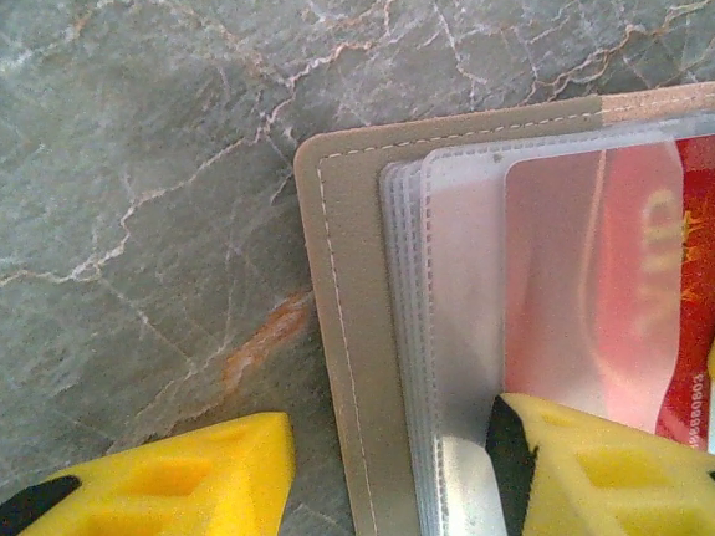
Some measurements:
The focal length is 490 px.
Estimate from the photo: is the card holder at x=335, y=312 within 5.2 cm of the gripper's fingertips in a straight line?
yes
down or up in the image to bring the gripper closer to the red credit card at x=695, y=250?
up
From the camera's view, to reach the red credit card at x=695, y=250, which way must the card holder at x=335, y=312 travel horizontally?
right
